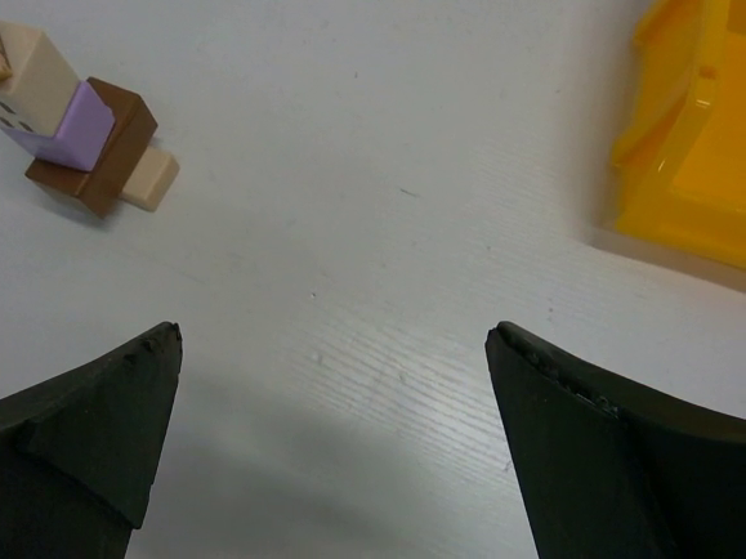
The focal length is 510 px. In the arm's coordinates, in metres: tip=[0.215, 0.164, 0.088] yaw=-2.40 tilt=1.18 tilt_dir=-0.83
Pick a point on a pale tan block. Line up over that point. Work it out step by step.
Pale tan block: at (155, 173)
Where the gripper would land: (337, 370)
Gap right in the image ≈ -0.093 m
Gap up in the image ≈ 0.100 m
Image right, in the arm's axes = (cos(yaw), sin(yaw)) = (cos(-2.40), sin(-2.40)) = (-0.737, -0.675)
Image up, in the arm's axes = (-sin(yaw), cos(yaw)) = (0.675, -0.737)
Move = gap right * image right + gap up * image up = -0.093 * (-0.737, -0.675) + 0.100 * (0.675, -0.737) = (0.136, -0.011) m
New position = tip + move = (0.215, 0.164) + (0.136, -0.011) = (0.351, 0.153) m
Length of the move = sqrt(0.136^2 + (-0.011)^2) = 0.136 m
Lined up before moving (within 0.02 m)? 0.136 >= 0.02, so no
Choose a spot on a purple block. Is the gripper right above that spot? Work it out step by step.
Purple block: at (85, 126)
Where the gripper would land: (337, 370)
Gap right in the image ≈ -0.105 m
Gap up in the image ≈ 0.097 m
Image right, in the arm's axes = (cos(yaw), sin(yaw)) = (cos(-2.40), sin(-2.40)) = (-0.737, -0.675)
Image up, in the arm's axes = (-sin(yaw), cos(yaw)) = (0.675, -0.737)
Move = gap right * image right + gap up * image up = -0.105 * (-0.737, -0.675) + 0.097 * (0.675, -0.737) = (0.143, -0.001) m
New position = tip + move = (0.215, 0.164) + (0.143, -0.001) = (0.358, 0.163) m
Length of the move = sqrt(0.143^2 + (-0.001)^2) = 0.143 m
Lined up (within 0.02 m)? 0.143 >= 0.02, so no
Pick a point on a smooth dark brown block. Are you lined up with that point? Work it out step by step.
Smooth dark brown block: at (94, 191)
Where the gripper would land: (337, 370)
Gap right in the image ≈ -0.112 m
Gap up in the image ≈ 0.079 m
Image right, in the arm's axes = (cos(yaw), sin(yaw)) = (cos(-2.40), sin(-2.40)) = (-0.737, -0.675)
Image up, in the arm's axes = (-sin(yaw), cos(yaw)) = (0.675, -0.737)
Move = gap right * image right + gap up * image up = -0.112 * (-0.737, -0.675) + 0.079 * (0.675, -0.737) = (0.136, 0.017) m
New position = tip + move = (0.215, 0.164) + (0.136, 0.017) = (0.351, 0.181) m
Length of the move = sqrt(0.136^2 + 0.017^2) = 0.137 m
Lined up (within 0.02 m)? 0.137 >= 0.02, so no
